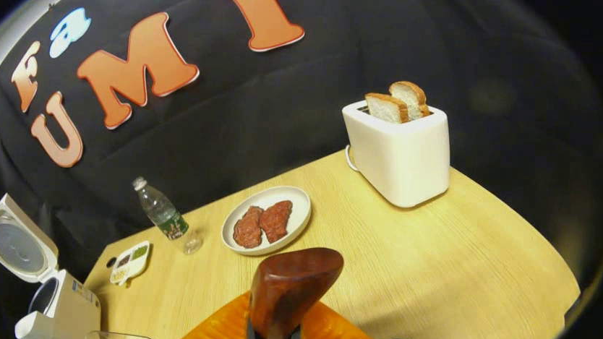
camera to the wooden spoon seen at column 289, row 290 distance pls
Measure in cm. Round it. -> roughly 6 cm
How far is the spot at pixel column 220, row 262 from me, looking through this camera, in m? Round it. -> roughly 0.41 m
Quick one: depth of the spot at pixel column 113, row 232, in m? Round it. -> roughly 0.76 m
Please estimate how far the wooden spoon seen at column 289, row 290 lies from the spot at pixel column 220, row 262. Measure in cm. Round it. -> roughly 42 cm
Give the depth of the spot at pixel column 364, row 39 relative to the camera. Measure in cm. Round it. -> roughly 59 cm
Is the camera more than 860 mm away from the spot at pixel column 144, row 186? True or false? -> false
